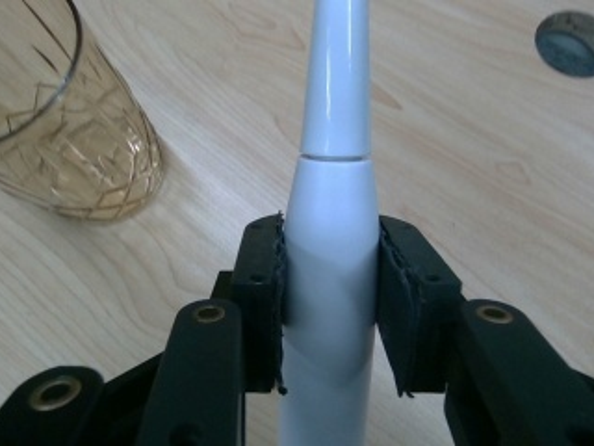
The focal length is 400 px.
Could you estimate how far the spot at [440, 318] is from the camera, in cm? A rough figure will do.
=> 7 cm
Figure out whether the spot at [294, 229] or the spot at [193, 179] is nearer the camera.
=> the spot at [294, 229]
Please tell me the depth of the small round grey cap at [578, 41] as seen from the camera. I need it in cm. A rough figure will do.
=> 25 cm
